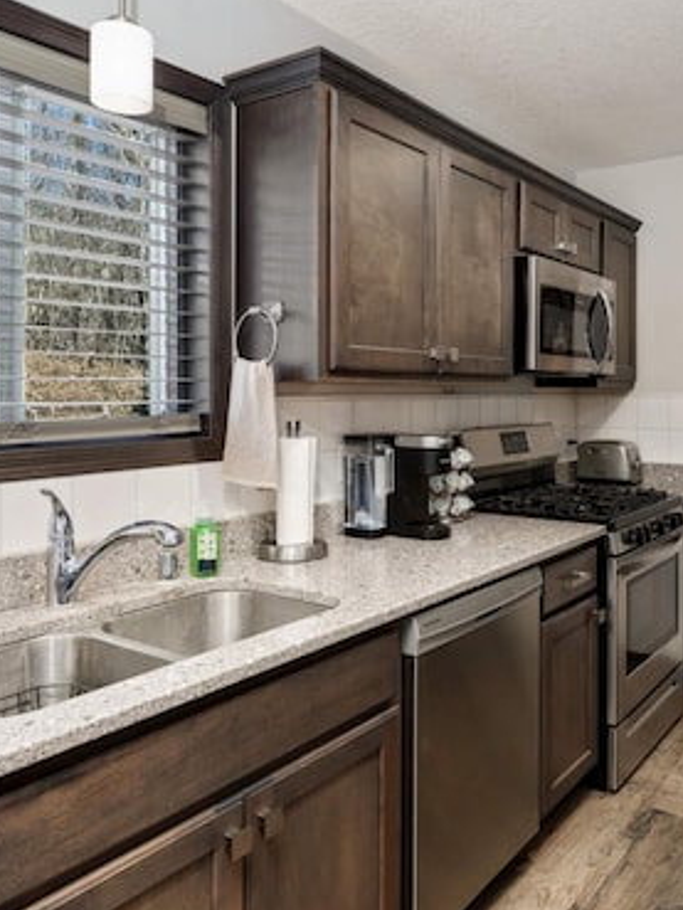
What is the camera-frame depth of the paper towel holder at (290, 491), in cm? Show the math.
Opposite edges: (299, 421), (279, 563)
Real size parallel to the image plane ≈ 39.3 cm
Apparent size = √((299 − 279)² + (563 − 421)²) = 143 px
Focal length ≈ 790 px
Distance = focal length × real size / apparent size = 790 × 39.3 / 143 = 217.1 cm
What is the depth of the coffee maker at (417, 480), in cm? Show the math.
Opposite edges: (424, 434), (417, 539)
Real size parallel to the image plane ≈ 33.3 cm
Apparent size = √((424 − 417)² + (539 − 434)²) = 105 px
Distance = focal length × real size / apparent size = 790 × 33.3 / 105 = 250.5 cm
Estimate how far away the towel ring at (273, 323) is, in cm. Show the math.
Opposite edges: (270, 301), (270, 363)
Real size parallel to the image plane ≈ 16.9 cm
Apparent size = 363 − 301 = 62 px
Distance = focal length × real size / apparent size = 790 × 16.9 / 62 = 215.3 cm
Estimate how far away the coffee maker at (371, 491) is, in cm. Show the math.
Opposite edges: (368, 433), (368, 537)
Real size parallel to the image plane ≈ 33.1 cm
Apparent size = 537 − 433 = 104 px
Distance = focal length × real size / apparent size = 790 × 33.1 / 104 = 251.4 cm
